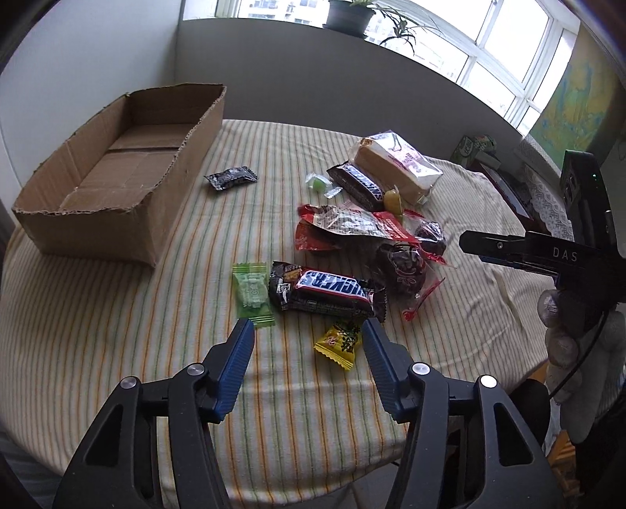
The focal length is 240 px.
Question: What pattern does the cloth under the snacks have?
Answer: The cloth has thin coloured stripes on a pale background.

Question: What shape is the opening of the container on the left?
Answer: Its opening is roughly rectangular.

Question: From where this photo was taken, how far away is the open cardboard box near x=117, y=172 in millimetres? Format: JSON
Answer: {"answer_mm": 190}

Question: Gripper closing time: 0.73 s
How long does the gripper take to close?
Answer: The gripper takes 0.73 s to close.

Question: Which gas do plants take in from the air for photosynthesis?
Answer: Plants take in carbon dioxide for photosynthesis.

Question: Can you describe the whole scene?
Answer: A pile of wrapped sweets and snacks lies on a cloth-covered surface, with an empty cardboard container at the left. Two black gripper jaws reach in from the bottom, and a gloved hand holds another black device at the right. Behind them are a curved wall and bright windows with a potted plant.

